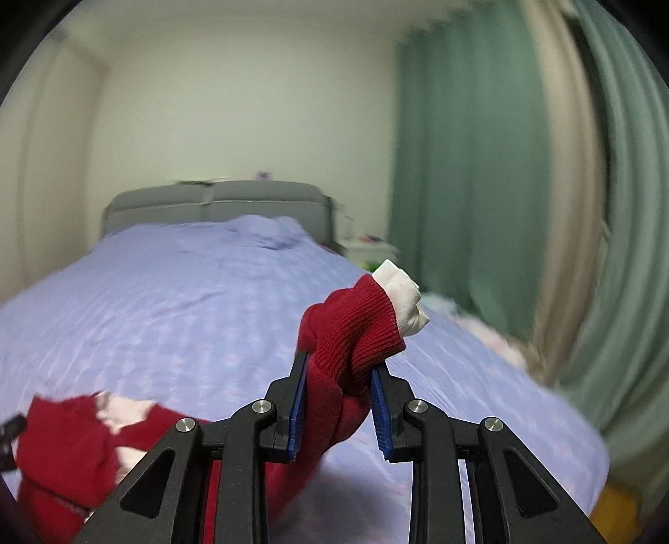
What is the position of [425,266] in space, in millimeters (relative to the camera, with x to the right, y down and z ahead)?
(626, -151, 1767)

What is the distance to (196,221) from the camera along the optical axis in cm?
156.6

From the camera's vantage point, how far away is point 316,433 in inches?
3.88

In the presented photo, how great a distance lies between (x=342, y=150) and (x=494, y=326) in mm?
1768

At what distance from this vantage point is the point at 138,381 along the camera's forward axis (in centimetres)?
30.7

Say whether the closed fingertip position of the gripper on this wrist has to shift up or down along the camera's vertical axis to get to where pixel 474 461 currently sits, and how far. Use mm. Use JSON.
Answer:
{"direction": "down", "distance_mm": 18}

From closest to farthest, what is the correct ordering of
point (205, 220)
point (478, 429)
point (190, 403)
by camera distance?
point (478, 429) → point (190, 403) → point (205, 220)

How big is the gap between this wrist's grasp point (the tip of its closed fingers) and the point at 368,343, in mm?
33

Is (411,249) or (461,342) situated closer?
(461,342)

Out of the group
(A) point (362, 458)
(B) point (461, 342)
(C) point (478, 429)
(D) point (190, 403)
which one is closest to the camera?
(C) point (478, 429)

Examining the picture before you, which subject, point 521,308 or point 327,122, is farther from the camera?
point 327,122

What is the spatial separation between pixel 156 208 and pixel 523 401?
6.972ft

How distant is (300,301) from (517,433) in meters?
0.568

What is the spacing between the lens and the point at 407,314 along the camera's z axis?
0.108 meters

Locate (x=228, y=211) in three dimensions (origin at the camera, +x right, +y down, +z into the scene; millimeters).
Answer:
(-755, -525, 1636)

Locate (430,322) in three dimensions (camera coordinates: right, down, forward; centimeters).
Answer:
(23.0, 8.6, 60.8)

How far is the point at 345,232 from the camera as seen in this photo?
7.347 feet

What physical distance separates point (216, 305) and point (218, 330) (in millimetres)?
124

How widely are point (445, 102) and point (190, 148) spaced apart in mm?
1959

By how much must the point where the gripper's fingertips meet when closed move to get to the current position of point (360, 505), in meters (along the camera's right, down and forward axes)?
(0.023, 0.191, 0.070)

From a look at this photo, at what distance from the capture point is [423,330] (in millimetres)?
570

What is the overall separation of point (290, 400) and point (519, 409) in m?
0.428

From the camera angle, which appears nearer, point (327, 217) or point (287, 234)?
point (287, 234)

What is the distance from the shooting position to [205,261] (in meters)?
0.945

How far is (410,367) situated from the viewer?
17.16 inches

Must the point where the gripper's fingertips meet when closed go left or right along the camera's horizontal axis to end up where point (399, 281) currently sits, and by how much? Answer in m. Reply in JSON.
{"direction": "right", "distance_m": 0.027}

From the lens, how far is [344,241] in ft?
6.924
